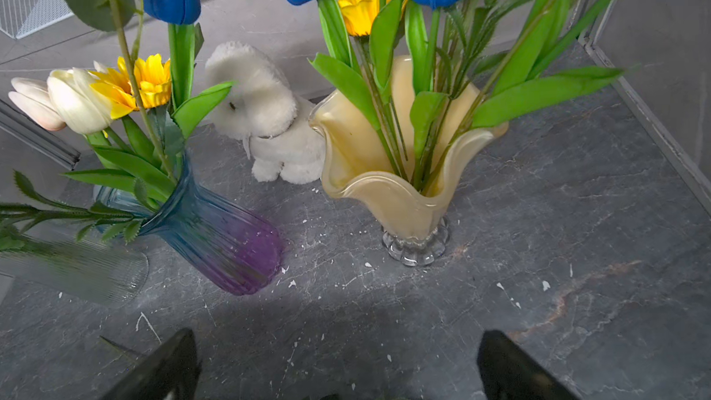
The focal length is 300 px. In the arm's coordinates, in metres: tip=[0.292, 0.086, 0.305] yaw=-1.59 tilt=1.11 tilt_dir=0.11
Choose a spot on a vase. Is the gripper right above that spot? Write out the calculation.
Vase: at (384, 191)
Spot straight below the gripper: (414, 387)
Gap right in the picture ≈ 0.007 m (measured in the arm's xy plane; from this camera angle, the point appears left of the landing spot)
Gap up in the picture ≈ 0.102 m
Picture right, in the arm's axes = (cos(yaw), sin(yaw)) = (cos(-1.59), sin(-1.59)) = (-0.019, -1.000)
Picture up, in the arm's axes = (-sin(yaw), cos(yaw)) = (1.000, -0.019)
Move = gap right · picture right + gap up · picture up = 0.007 · (-0.019, -1.000) + 0.102 · (1.000, -0.019) = (0.102, -0.009) m
Target = tip + move = (0.292, 0.086) + (0.102, -0.009) = (0.394, 0.077) m
Length of the move = √(0.102² + (-0.009)²) = 0.102 m
Lined up (within 0.02 m)? 0.102 ≥ 0.02, so no
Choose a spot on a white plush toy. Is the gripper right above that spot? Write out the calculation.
White plush toy: at (260, 115)
Spot straight below the gripper: (414, 387)
Gap right in the picture ≈ -0.138 m
Gap up in the picture ≈ 0.247 m
Picture right, in the arm's axes = (cos(yaw), sin(yaw)) = (cos(-1.59), sin(-1.59)) = (-0.019, -1.000)
Picture up, in the arm's axes = (-sin(yaw), cos(yaw)) = (1.000, -0.019)
Move = gap right · picture right + gap up · picture up = -0.138 · (-0.019, -1.000) + 0.247 · (1.000, -0.019) = (0.250, 0.133) m
Target = tip + move = (0.292, 0.086) + (0.250, 0.133) = (0.542, 0.219) m
Length of the move = √(0.250² + 0.133²) = 0.283 m
Lined up (within 0.02 m)? 0.283 ≥ 0.02, so no
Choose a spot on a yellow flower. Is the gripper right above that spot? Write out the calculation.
Yellow flower: at (112, 86)
Spot straight below the gripper: (414, 387)
Gap right in the picture ≈ -0.179 m
Gap up in the picture ≈ 0.165 m
Picture right, in the arm's axes = (cos(yaw), sin(yaw)) = (cos(-1.59), sin(-1.59)) = (-0.019, -1.000)
Picture up, in the arm's axes = (-sin(yaw), cos(yaw)) = (1.000, -0.019)
Move = gap right · picture right + gap up · picture up = -0.179 · (-0.019, -1.000) + 0.165 · (1.000, -0.019) = (0.168, 0.176) m
Target = tip + move = (0.292, 0.086) + (0.168, 0.176) = (0.460, 0.262) m
Length of the move = √(0.168² + 0.176²) = 0.243 m
Lined up (within 0.02 m)? 0.243 ≥ 0.02, so no
